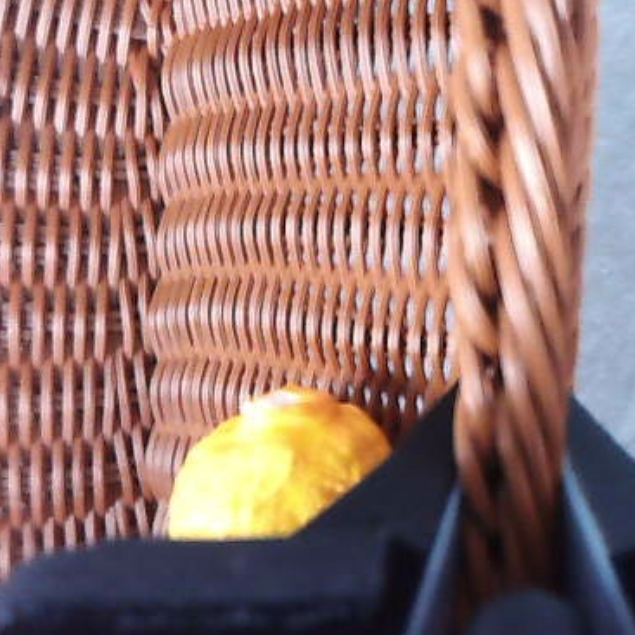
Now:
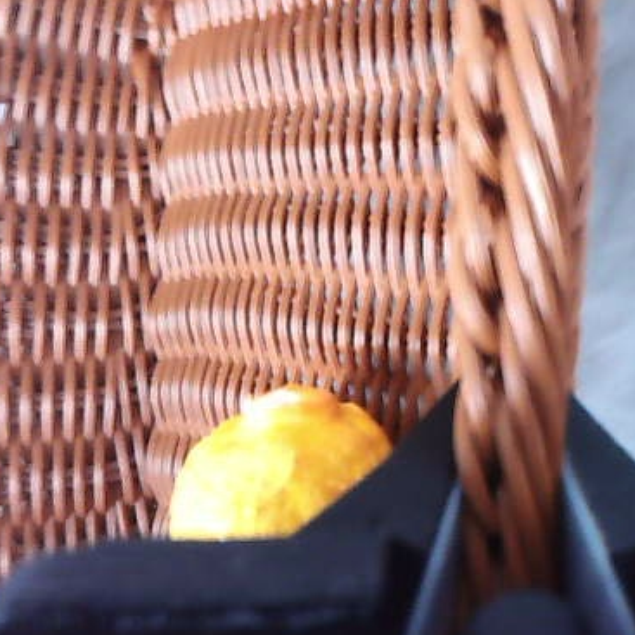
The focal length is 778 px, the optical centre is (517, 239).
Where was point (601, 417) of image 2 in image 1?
hidden
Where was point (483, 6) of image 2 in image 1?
moved
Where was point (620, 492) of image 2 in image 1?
on the gripper
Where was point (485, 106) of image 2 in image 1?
moved
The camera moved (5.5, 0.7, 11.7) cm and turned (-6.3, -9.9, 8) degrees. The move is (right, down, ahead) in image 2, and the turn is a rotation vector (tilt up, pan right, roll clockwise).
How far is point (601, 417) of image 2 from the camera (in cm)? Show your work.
Match in image 1: hidden, so can't triangulate
Estimated depth ≈ 25.1 cm
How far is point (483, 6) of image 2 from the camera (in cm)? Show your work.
Match in image 1: it moved, so can't triangulate
Estimated depth ≈ 9.8 cm
